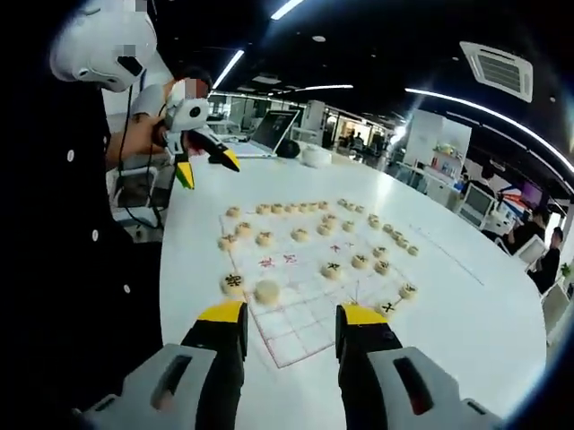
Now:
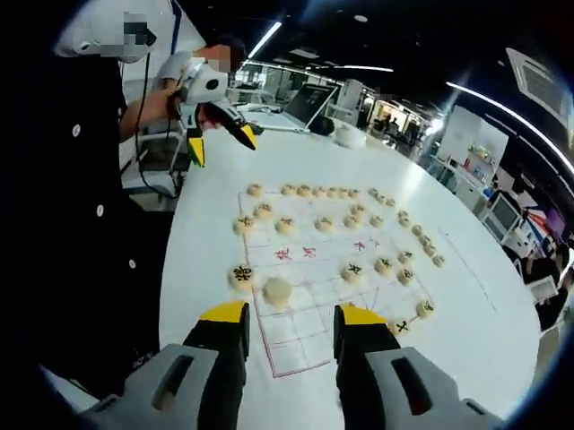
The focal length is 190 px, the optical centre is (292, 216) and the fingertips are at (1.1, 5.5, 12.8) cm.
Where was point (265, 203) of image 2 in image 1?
[244, 222]
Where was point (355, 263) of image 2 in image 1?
[333, 262]
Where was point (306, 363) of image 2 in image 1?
[303, 352]
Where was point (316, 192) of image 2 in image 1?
[288, 208]
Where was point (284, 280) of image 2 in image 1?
[271, 282]
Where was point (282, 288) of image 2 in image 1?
[271, 288]
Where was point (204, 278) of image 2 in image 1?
[199, 289]
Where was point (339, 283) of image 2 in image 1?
[322, 280]
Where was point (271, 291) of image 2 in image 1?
[262, 292]
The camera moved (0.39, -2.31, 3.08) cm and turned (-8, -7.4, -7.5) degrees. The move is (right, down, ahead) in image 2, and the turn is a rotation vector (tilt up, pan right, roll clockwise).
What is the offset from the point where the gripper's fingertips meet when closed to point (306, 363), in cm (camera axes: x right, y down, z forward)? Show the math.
Match in image 1: (303, 352)
Lens distortion: too large to triangulate
Estimated depth ≈ 13.4 cm
Right of the camera ≈ 1.3 cm
Down from the camera ≈ 13.4 cm
From the fingertips = (right, down, depth) − fingertips = (1.3, 13.4, 13.4) − (1.1, 5.5, 12.8) = (0.2, 7.9, 0.6) cm
Between the fingers? no
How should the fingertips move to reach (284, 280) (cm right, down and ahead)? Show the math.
Match in image 1: (271, 282)
Lens distortion: small
Corrected for the turn = (271, 282) rotated by (8, 7.4, 7.5) degrees = (290, 252)
Parallax in y = 252 − 280 = -28 px
Pixels from centre = 252 − 216 = 36 px
Depth = (focal length × move down − pixels from centre × move ahead) ÷ parallax = (190 × (-2.31) − 36 × 3.08) ÷ (-28) = (-438.9 − 110.88) ÷ (-28) = -549.78 ÷ (-28) = 19.6 cm
Right of the camera ≈ -0.9 cm
Down from the camera ≈ 6.9 cm
From the fingertips = (right, down, depth) − fingertips = (-0.9, 6.9, 19.6) − (1.1, 5.5, 12.8) = (-2.0, 1.4, 6.8) cm
Between the fingers? no
